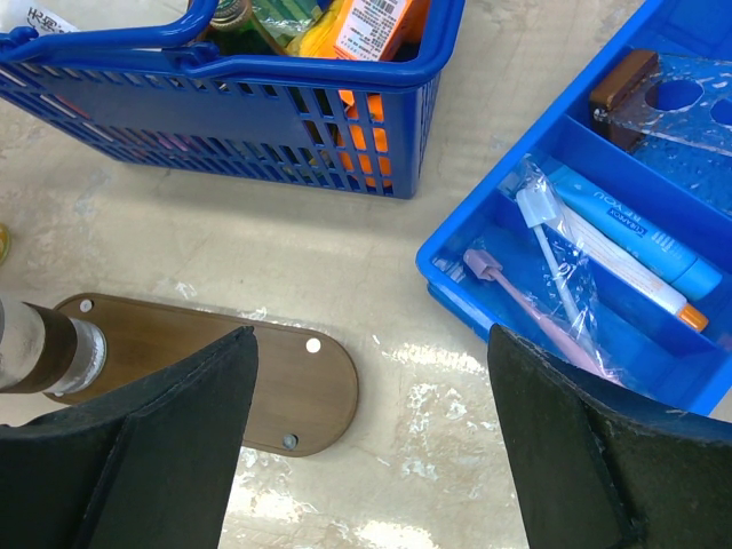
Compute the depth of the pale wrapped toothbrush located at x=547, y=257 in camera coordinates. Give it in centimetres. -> 32.6 centimetres from the camera.
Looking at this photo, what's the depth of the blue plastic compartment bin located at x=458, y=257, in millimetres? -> Close to 379 millimetres.
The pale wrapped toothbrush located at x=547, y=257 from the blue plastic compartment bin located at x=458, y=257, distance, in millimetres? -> Somewhere around 76 millimetres.
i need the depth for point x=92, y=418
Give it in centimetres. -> The depth is 7.3 centimetres.
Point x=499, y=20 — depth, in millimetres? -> Point x=499, y=20 sits about 456 millimetres away.
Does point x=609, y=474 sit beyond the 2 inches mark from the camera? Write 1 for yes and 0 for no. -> 1
